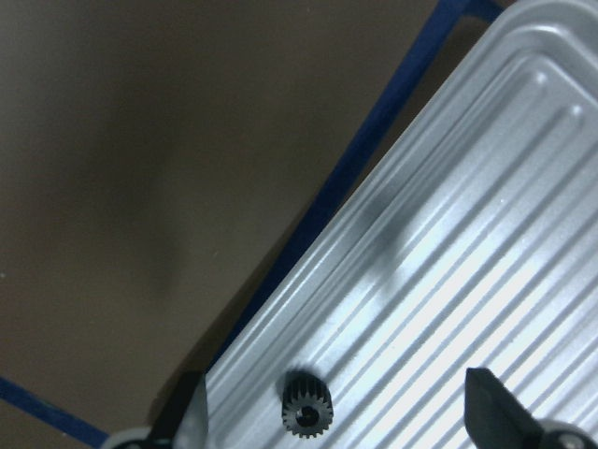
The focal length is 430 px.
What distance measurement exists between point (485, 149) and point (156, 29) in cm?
13.6

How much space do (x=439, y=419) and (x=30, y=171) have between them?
204mm

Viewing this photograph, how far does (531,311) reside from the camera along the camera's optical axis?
185 millimetres

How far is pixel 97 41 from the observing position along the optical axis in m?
0.167

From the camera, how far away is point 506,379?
0.624 feet

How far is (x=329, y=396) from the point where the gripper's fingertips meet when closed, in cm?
3.2

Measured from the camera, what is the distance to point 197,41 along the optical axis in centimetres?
16.7

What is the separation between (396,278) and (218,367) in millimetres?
85

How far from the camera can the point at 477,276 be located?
0.597ft

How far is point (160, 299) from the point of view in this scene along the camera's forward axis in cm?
18.6

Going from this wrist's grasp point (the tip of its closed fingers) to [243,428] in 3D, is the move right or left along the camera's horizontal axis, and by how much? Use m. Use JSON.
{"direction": "left", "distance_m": 0.038}

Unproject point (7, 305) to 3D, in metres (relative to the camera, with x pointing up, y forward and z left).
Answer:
(-0.035, 0.187, 0.127)

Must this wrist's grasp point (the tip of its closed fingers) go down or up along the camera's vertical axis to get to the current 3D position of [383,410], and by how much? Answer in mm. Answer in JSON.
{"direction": "down", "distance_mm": 25}

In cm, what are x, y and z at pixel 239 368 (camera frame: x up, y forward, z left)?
(-6.3, 18.9, 2.7)

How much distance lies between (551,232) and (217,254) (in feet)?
0.455

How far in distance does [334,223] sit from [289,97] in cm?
5.3

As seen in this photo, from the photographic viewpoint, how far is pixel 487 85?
0.547ft

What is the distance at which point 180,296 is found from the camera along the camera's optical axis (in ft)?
0.610

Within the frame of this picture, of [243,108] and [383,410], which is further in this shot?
[383,410]

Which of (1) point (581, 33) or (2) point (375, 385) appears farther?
(2) point (375, 385)

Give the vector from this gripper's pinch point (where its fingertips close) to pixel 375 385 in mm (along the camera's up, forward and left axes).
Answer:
(-13, 31, -21)

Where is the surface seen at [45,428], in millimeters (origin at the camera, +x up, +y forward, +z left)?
(-94, 198, 117)

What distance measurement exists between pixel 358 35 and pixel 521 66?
0.064 metres

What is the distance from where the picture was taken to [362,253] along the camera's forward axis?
180 millimetres
